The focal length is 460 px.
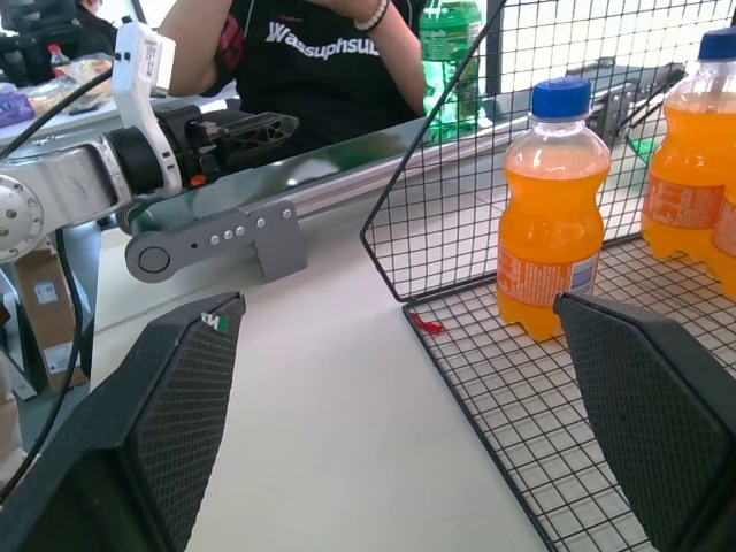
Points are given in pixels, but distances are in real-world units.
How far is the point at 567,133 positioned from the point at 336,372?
19.9 cm

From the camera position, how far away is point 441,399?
0.892ft

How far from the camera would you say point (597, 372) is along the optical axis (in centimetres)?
8.5

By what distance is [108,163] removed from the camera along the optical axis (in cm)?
31.5

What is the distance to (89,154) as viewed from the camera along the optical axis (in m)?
0.31

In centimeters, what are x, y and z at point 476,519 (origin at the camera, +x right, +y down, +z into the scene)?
(5.3, 11.4, 21.2)

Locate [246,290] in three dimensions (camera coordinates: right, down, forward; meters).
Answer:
(-0.104, 0.013, 0.406)

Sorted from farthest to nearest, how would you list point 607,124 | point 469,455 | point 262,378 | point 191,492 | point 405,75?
point 405,75 → point 607,124 → point 262,378 → point 469,455 → point 191,492

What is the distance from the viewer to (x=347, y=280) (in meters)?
0.40

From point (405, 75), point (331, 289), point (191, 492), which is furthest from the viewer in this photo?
point (405, 75)

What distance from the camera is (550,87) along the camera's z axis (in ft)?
0.77

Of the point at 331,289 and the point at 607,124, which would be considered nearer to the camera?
the point at 331,289

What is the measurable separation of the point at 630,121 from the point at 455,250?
0.33 meters

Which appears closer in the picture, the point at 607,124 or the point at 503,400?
the point at 503,400

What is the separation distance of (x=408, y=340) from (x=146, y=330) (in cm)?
25.7

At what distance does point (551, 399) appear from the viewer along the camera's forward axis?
0.850 feet

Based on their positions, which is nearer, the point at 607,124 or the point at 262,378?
the point at 262,378

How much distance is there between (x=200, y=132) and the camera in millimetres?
340

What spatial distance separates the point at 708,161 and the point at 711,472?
1.050 feet

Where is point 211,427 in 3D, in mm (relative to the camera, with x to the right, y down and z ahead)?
(-26, 26, 78)

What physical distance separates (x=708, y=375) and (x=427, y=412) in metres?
0.21

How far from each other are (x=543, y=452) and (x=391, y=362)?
4.21 inches

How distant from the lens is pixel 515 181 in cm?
26.0
